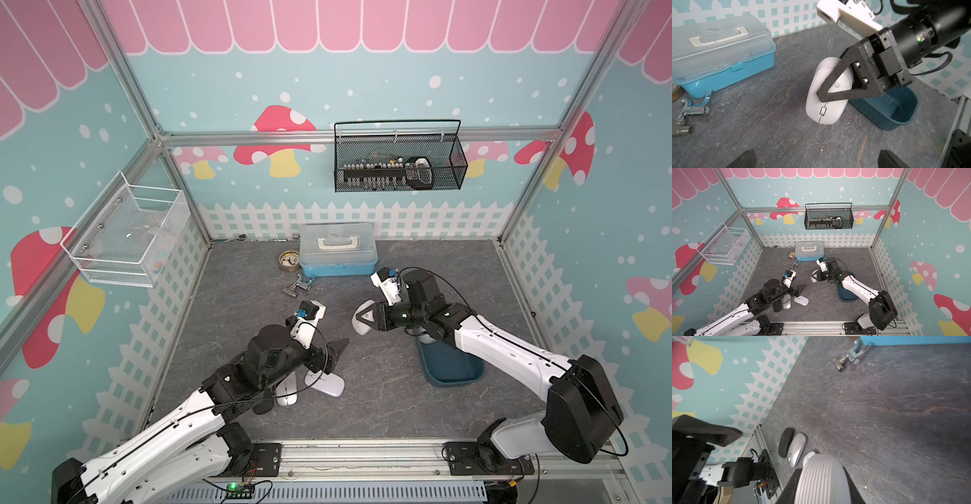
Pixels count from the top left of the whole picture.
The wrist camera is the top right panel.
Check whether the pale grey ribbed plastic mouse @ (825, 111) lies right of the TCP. Yes.
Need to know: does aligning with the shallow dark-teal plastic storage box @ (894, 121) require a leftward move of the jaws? No.
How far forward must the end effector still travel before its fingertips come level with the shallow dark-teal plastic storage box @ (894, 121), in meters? 0.186m.
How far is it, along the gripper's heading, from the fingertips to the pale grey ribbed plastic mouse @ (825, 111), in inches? 3.7in.
